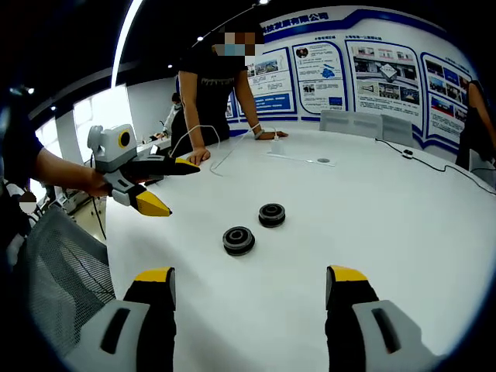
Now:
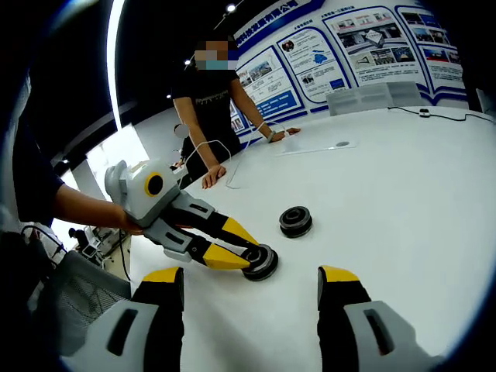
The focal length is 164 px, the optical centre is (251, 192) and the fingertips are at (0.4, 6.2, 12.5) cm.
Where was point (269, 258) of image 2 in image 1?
[248, 239]
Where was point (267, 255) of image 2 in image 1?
[247, 237]
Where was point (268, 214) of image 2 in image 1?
[248, 204]
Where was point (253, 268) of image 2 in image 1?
[233, 244]
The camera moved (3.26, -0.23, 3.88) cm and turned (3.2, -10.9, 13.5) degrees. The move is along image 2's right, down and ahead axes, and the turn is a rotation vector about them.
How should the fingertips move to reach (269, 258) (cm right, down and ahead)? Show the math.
Same point in image 1: (248, 239)
Lens distortion: small
Without the rotation = (248, 239) rotated by (-3.2, 10.9, -13.5) degrees = (292, 246)
Shift in x = 292 - 269 = 23 px
Pixels from centre = 292 - 251 = 41 px
Depth = (focal length * move right - pixels from centre * move ahead) / shift = (164 * 3.26 - 41 * 3.88) / 23 = (534.64 - 159.08) / 23 = 375.56 / 23 = 16.3 cm
Right of the camera ≈ 1.9 cm
Down from the camera ≈ 7.0 cm
From the fingertips = (right, down, depth) - fingertips = (1.9, 7.0, 16.3) - (0.4, 6.2, 12.5) = (1.5, 0.8, 3.8) cm
Between the fingers? no
